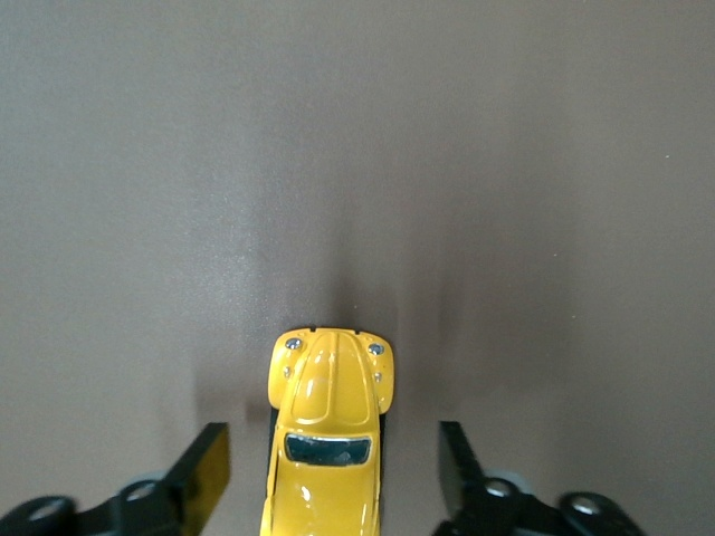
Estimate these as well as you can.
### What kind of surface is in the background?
A plain, smooth grey surface

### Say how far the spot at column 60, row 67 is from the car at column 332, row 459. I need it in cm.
about 18 cm

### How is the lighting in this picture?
Dim, with soft shadows and a faint glare

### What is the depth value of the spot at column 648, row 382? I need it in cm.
about 19 cm

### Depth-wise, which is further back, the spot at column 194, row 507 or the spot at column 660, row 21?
the spot at column 660, row 21

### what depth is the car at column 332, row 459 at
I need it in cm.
about 15 cm

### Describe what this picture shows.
A yellow toy car sits on a plain grey surface between two black gripper fingers.

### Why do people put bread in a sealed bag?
A sealed bag keeps bread from drying out quickly.

